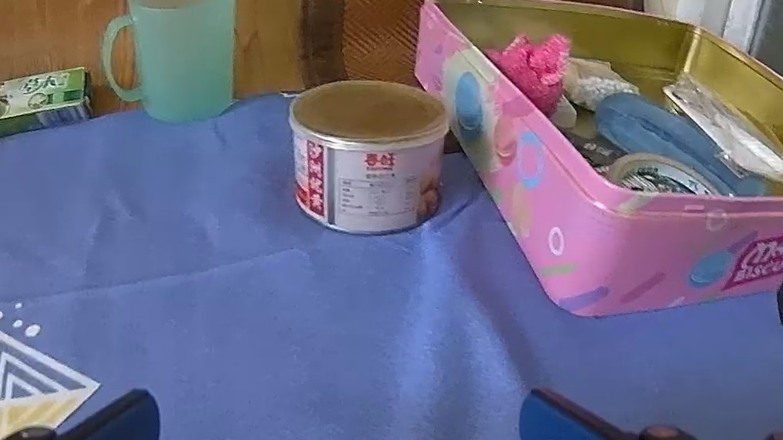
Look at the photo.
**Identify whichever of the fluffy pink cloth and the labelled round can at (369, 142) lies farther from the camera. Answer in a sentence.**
The fluffy pink cloth is the more distant one.

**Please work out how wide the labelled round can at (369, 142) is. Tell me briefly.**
0.075 m or so.

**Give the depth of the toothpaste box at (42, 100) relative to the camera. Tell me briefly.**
Somewhere near 0.397 m.

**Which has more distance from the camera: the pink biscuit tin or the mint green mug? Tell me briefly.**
The mint green mug, I'd say.

